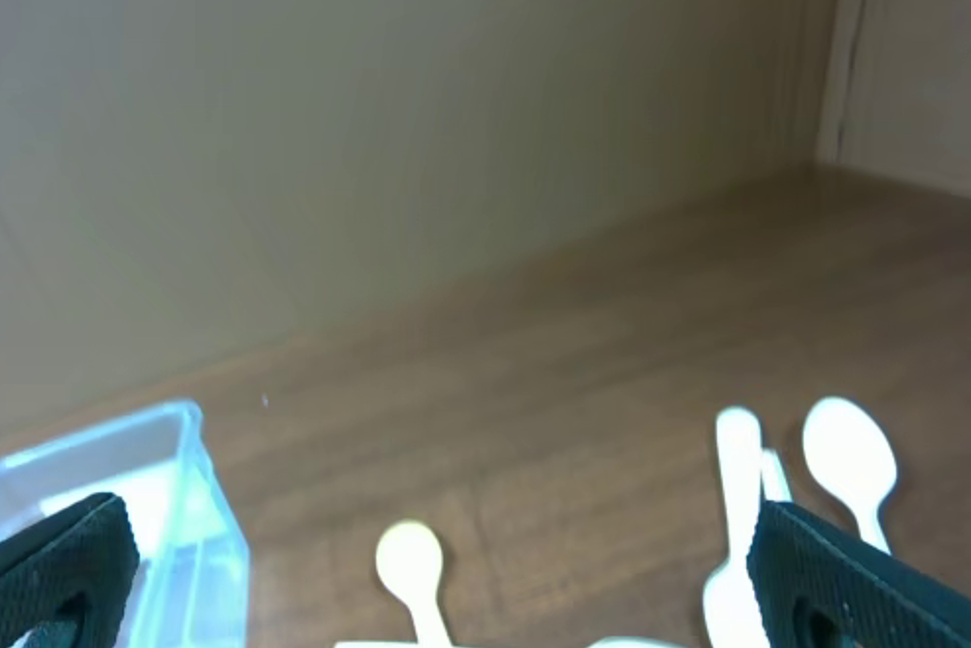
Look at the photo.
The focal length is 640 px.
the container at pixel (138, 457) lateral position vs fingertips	16.6 centimetres left
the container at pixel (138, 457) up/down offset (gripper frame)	15.3 centimetres down
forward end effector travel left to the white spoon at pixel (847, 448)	19.2 centimetres
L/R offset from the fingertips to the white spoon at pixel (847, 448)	20.7 centimetres right
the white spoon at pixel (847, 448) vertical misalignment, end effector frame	13.5 centimetres down
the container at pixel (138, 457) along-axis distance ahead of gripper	20.5 centimetres
